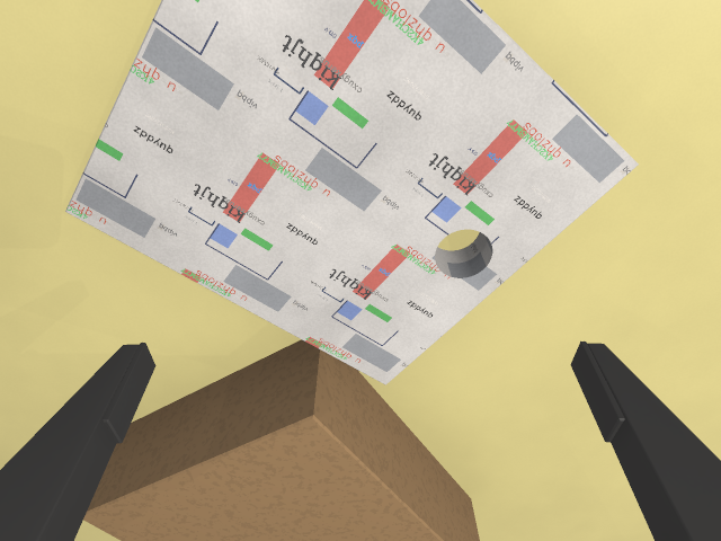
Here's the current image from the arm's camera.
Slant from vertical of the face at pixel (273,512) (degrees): 90
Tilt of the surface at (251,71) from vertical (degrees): 90
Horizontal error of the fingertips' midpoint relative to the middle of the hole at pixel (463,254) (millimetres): 42
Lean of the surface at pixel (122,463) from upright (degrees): 0
